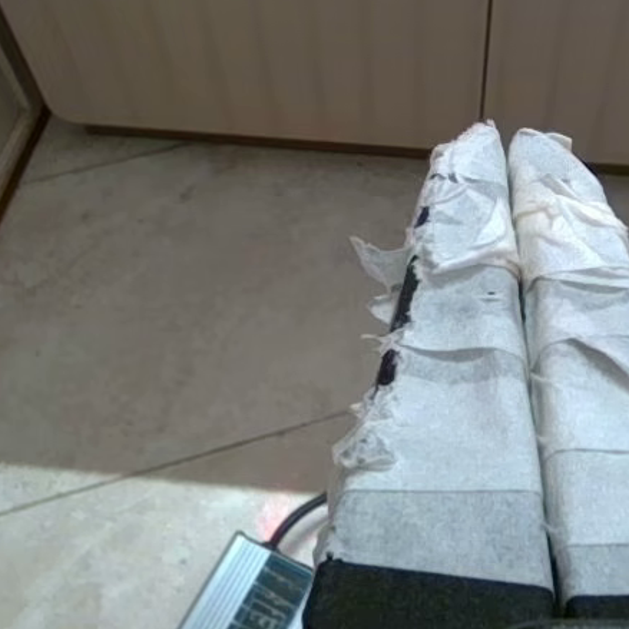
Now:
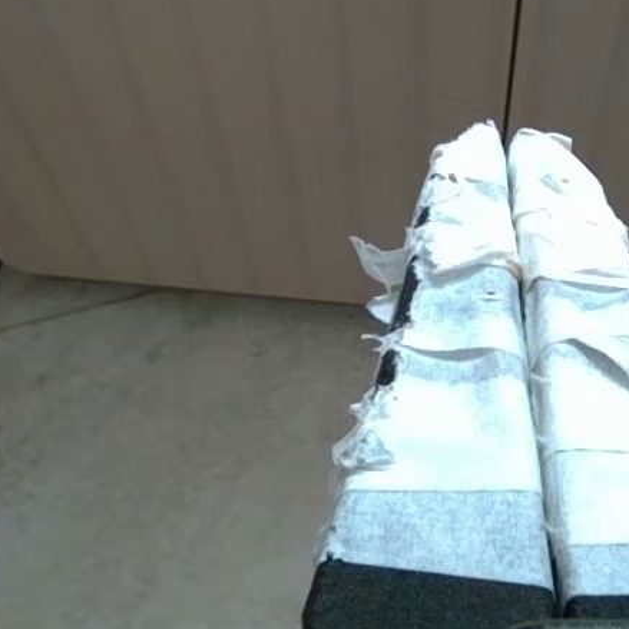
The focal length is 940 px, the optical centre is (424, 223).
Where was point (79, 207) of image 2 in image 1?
[124, 46]
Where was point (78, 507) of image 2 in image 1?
[122, 315]
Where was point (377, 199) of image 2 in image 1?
[384, 29]
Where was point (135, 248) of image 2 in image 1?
[171, 91]
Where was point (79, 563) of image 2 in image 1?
[125, 358]
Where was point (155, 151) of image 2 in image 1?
out of view
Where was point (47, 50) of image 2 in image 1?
out of view
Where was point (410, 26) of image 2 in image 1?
out of view
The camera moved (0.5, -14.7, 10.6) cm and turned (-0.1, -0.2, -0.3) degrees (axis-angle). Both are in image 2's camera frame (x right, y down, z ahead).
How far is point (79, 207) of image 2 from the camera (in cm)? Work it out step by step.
Same point in image 1: (124, 46)
Lens distortion: small
Corrected for the turn = (124, 46) rotated by (0.1, 0.2, 0.3) degrees = (128, 43)
Shift in y = 43 - 207 = -164 px
Pixels from centre = 43 - 223 = -180 px
Depth = (focal length * move down - pixels from centre * move ahead) / shift = (940 * (-14.7) - (-180) * 10.6) / (-164) = (-13818 - (-1908)) / (-164) = -11910 / (-164) = 72.6 cm
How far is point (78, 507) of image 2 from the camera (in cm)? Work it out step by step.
Same point in image 1: (122, 315)
Lens distortion: small
Corrected for the turn = (122, 315) rotated by (0.1, 0.2, 0.3) degrees = (125, 312)
Shift in y = 312 - 507 = -195 px
Pixels from centre = 312 - 223 = 89 px
Depth = (focal length * move down - pixels from centre * move ahead) / shift = (940 * (-14.7) - 89 * 10.6) / (-195) = (-13818 - 943.4) / (-195) = -14761.4 / (-195) = 75.7 cm
